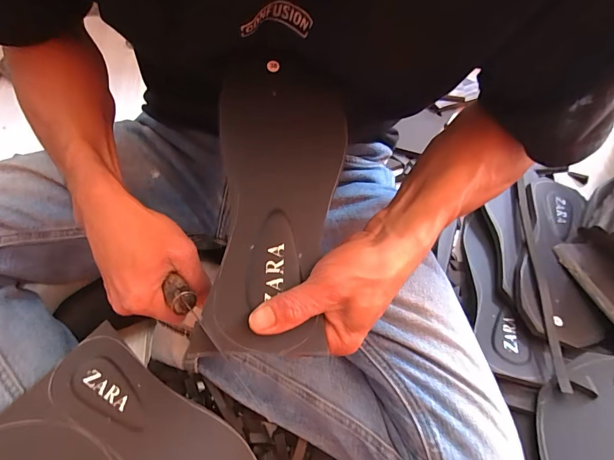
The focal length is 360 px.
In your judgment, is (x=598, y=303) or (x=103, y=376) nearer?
(x=103, y=376)

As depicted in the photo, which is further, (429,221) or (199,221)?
(199,221)

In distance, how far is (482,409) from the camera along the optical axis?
1.002ft

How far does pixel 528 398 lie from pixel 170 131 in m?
0.476

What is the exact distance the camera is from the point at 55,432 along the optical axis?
0.296 meters

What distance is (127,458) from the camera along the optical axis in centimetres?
30.3

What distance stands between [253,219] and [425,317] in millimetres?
190

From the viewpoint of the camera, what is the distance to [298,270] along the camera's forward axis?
260 mm

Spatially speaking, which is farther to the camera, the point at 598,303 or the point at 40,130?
the point at 598,303

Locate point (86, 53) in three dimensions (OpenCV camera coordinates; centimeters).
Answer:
(-20.6, -16.5, 32.1)

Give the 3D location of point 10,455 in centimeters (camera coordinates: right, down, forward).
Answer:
(-24.4, 18.6, 27.7)

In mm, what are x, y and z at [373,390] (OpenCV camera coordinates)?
(57, 143, 332)

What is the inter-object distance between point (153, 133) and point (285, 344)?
300 mm

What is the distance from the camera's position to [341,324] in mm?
248

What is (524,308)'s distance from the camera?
1.449 feet

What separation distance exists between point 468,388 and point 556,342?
0.162 meters

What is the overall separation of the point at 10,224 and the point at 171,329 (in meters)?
0.188

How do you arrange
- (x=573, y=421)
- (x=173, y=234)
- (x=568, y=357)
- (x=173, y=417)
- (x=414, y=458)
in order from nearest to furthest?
(x=173, y=234)
(x=414, y=458)
(x=173, y=417)
(x=573, y=421)
(x=568, y=357)

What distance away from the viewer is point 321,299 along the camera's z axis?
0.772 ft

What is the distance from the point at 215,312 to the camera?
240mm

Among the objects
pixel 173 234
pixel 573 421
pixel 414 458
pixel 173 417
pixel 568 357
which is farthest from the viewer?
pixel 568 357

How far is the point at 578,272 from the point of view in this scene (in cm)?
47.0

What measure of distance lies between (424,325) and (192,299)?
0.208 m
